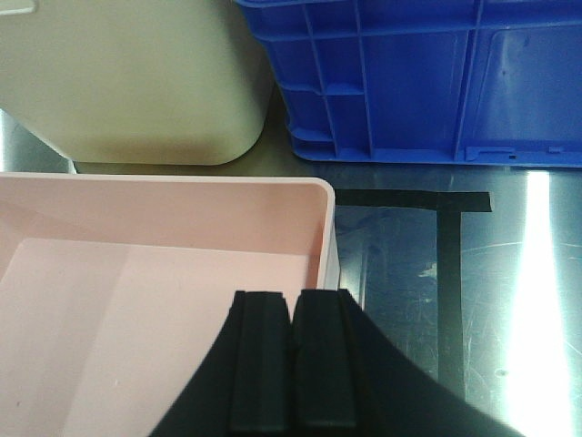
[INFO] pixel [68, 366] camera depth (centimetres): 34.4
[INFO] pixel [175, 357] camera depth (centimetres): 32.8
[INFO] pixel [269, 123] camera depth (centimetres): 43.2
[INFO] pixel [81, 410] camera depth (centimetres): 32.4
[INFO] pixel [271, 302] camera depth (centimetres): 10.5
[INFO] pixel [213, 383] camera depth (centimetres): 8.0
